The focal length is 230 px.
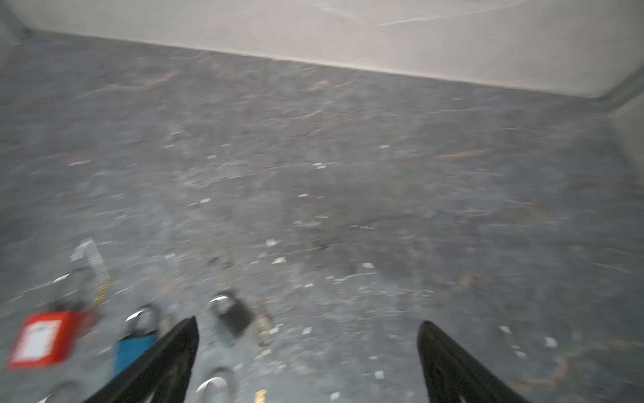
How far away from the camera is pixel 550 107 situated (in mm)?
390

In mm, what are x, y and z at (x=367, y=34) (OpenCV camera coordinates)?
(103, -273, 394)

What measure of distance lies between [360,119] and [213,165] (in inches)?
9.56

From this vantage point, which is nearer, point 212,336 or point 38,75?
point 212,336

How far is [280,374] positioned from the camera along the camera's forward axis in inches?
9.35

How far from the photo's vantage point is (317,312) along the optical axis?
261 millimetres

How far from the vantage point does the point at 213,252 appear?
0.946 feet

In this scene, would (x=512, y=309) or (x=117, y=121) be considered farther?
(x=117, y=121)

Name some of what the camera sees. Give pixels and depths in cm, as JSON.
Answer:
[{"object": "black padlock", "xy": [233, 316], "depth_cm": 25.8}]

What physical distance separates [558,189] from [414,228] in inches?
8.97

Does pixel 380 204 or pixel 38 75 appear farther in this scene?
pixel 38 75

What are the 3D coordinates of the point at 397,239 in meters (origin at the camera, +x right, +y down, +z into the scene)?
(0.117, 0.047, 0.296)

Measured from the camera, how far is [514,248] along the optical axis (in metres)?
0.292

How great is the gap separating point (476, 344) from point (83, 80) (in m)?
0.712

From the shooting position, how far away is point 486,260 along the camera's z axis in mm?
286

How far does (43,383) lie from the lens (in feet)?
0.770

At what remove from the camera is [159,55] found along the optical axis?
0.438 meters

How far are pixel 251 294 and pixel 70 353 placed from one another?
0.654ft
